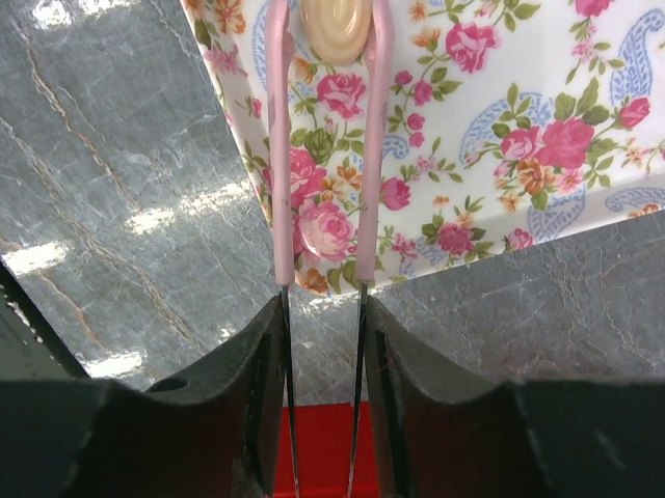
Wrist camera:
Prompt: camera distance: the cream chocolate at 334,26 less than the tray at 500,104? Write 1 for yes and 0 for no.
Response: 1

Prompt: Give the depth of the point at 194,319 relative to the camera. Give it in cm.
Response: ~21.5 cm

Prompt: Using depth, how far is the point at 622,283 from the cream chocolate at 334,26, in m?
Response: ~0.208 m

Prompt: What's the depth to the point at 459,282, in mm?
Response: ~216 mm

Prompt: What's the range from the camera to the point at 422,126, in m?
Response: ~0.172 m

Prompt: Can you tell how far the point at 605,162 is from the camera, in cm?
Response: ~18.6 cm

